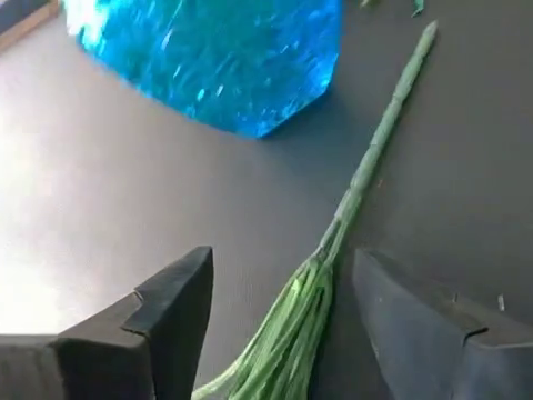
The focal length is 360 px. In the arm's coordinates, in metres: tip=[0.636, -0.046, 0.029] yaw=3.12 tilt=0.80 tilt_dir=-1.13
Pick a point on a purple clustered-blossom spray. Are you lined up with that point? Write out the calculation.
Purple clustered-blossom spray: pixel (337, 240)
Where the gripper would land, going straight down: (318, 279)
Offset right in the picture: about 0.008 m
Offset up in the picture: about 0.015 m
Picture right, in the arm's axes = (cos(yaw), sin(yaw)) = (cos(3.12), sin(3.12)) = (-1.000, 0.022)
Picture up, in the arm's axes = (-sin(yaw), cos(yaw)) = (-0.022, -1.000)
Move = offset right * picture right + offset up * picture up = 0.008 * (-1.000, 0.022) + 0.015 * (-0.022, -1.000) = (-0.008, -0.015) m
Goal = tip + move = (0.636, -0.046) + (-0.008, -0.015) = (0.628, -0.061) m
Distance to move = sqrt((-0.008)^2 + (-0.015)^2) = 0.017 m
Lined up (within 0.02 m)? 0.017 < 0.02, so yes
